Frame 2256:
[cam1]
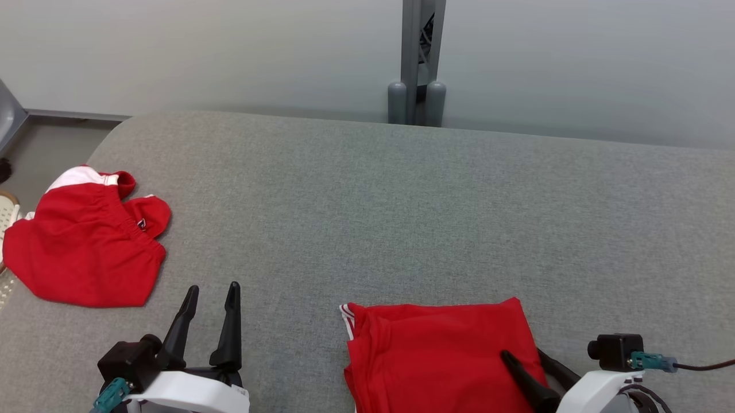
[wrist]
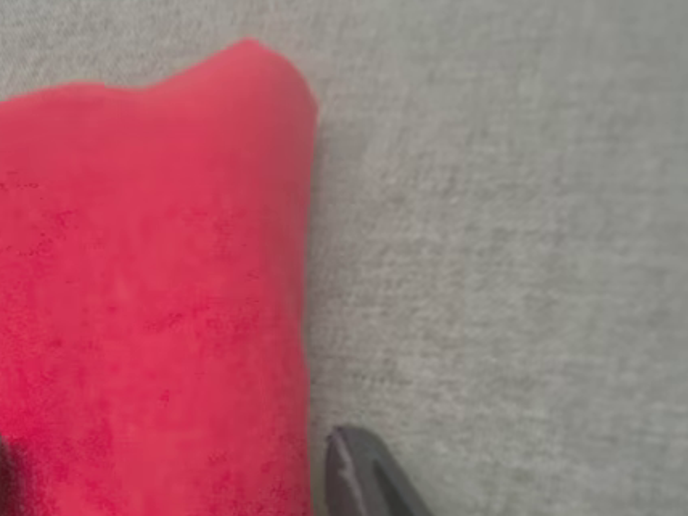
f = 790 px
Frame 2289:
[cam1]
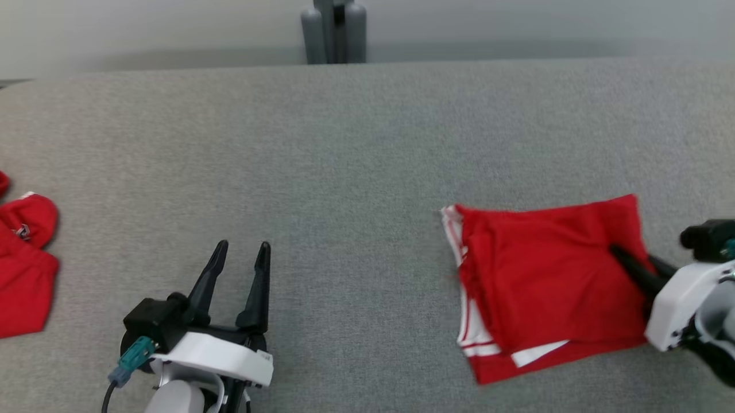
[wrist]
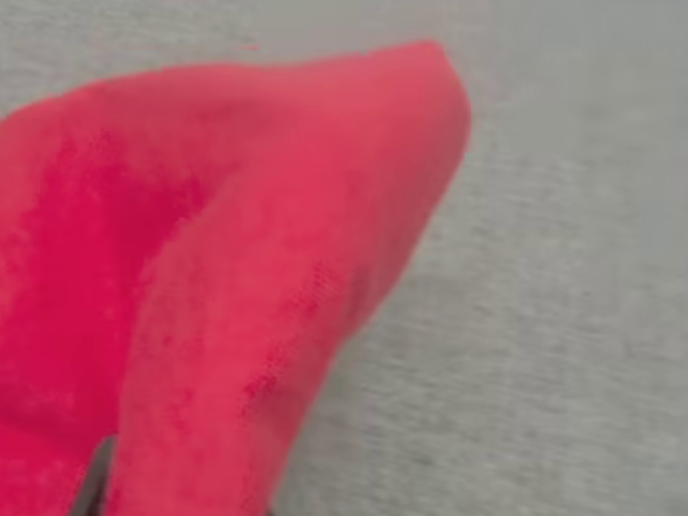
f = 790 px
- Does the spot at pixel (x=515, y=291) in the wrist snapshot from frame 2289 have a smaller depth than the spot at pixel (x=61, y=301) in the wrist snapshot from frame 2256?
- No
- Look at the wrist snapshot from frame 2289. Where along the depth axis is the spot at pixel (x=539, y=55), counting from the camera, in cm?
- 18.4 cm
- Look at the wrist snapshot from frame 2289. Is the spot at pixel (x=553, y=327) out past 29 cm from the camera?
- No
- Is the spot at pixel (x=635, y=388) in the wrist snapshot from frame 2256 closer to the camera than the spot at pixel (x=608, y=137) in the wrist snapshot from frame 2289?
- Yes
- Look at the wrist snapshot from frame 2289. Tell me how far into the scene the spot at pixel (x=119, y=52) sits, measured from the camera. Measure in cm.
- 17.1 cm
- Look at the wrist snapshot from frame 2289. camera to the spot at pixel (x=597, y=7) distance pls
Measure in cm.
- 19.5 cm
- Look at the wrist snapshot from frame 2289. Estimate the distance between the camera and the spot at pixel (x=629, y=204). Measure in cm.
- 16.3 cm
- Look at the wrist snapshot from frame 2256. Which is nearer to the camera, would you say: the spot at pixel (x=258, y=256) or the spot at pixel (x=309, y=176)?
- The spot at pixel (x=258, y=256)
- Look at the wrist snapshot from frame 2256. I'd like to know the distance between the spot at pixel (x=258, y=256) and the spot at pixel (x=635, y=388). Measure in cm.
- 4.5 cm
